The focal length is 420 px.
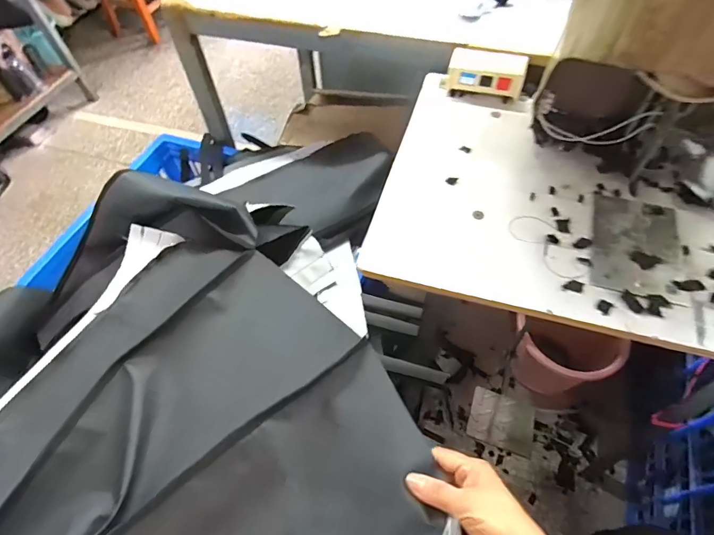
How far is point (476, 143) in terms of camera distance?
58.2 cm

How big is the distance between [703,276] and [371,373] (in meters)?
0.373

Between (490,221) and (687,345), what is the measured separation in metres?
0.232

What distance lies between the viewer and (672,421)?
671mm

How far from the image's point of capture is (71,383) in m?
0.602

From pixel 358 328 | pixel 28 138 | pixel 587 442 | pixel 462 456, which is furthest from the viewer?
pixel 28 138

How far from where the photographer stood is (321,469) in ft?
1.458

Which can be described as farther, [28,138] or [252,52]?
[252,52]

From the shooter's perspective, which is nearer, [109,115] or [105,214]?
[105,214]

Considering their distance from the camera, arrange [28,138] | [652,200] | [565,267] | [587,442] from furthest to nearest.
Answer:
[28,138] → [587,442] → [652,200] → [565,267]

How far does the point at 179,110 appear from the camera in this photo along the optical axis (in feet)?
5.846

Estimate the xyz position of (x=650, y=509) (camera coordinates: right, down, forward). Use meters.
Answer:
(0.588, 0.486, 0.834)

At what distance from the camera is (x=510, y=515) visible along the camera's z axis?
361 mm

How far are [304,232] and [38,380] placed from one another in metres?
0.462

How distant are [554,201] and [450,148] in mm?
154

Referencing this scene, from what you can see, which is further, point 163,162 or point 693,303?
point 163,162

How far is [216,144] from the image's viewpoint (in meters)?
1.012

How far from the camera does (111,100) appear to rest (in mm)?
1806

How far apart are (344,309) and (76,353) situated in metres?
0.419

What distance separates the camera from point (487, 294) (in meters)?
0.460

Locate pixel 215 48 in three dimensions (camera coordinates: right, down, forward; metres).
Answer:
(-0.622, -0.966, 1.836)

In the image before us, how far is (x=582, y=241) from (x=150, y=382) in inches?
22.02

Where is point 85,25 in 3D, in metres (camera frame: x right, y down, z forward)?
(-1.373, -1.225, 2.103)
